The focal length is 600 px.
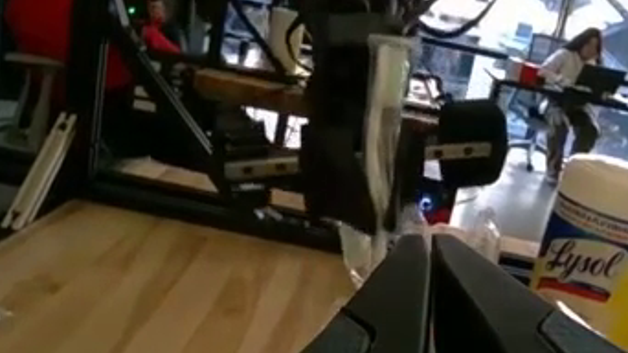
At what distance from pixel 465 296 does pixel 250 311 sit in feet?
1.725

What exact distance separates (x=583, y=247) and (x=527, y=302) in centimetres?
46.1

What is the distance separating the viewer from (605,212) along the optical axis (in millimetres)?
477

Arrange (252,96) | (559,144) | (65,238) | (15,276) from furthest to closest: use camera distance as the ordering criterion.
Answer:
(559,144)
(252,96)
(65,238)
(15,276)

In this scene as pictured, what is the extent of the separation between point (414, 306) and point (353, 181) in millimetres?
266

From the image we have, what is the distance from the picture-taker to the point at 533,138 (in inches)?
154.07

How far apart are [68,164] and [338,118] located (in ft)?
1.655

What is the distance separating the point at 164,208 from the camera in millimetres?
766

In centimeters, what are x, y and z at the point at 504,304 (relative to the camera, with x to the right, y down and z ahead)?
(2.5, 1.7, 7.6)

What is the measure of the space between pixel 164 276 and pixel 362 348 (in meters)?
0.586

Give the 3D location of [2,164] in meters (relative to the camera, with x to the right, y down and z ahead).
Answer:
(-0.389, -0.016, 0.801)

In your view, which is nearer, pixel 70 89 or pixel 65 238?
pixel 65 238

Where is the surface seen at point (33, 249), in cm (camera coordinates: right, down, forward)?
(-28.0, 7.3, 63.8)

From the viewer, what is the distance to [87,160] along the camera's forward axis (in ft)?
2.484

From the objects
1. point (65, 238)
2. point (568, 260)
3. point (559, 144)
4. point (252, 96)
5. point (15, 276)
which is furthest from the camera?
point (559, 144)

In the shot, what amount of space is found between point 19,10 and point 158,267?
1.876 m

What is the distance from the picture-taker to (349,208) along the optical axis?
0.347 meters

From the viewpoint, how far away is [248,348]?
0.534m

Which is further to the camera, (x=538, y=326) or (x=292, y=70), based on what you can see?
(x=292, y=70)

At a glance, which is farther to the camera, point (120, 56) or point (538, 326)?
point (120, 56)

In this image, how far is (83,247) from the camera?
25.89 inches

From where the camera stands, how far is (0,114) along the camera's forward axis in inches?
136.16

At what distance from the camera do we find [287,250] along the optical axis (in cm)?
72.9
